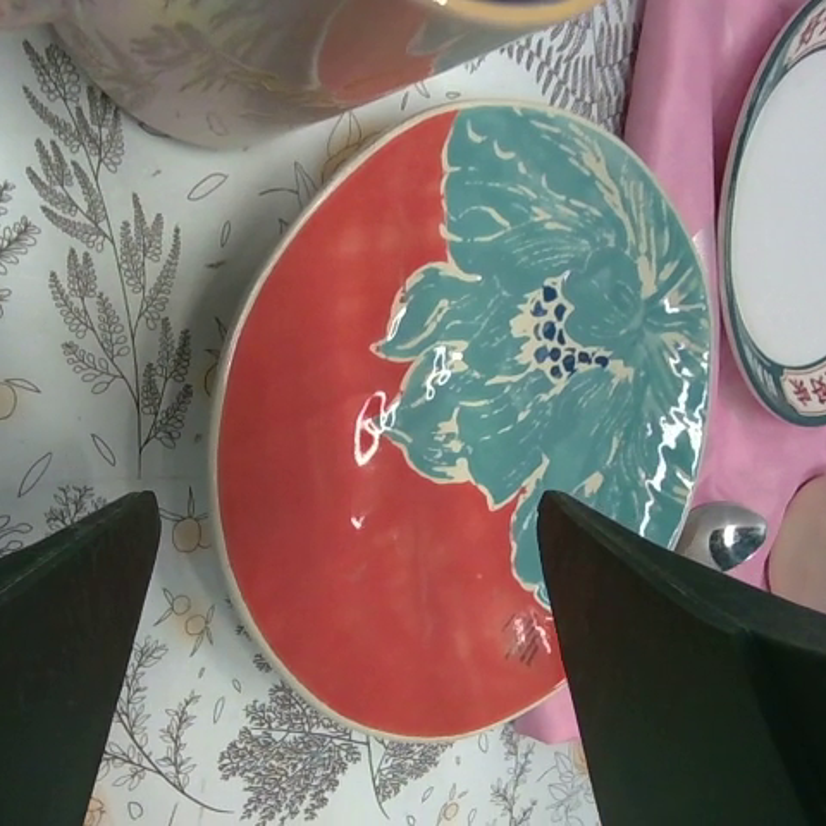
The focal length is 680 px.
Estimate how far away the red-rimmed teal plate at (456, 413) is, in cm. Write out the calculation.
Real size ≈ 20.4 cm
Edges: (301, 685), (624, 146)
Apparent size = sqrt((624 - 301)^2 + (685 - 146)^2) = 628 px
Distance from the camera = focal length * real size / apparent size = 680 * 20.4 / 628 = 22.1 cm
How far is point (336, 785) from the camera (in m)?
0.25
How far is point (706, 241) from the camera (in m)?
0.27
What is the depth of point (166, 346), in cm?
19.1
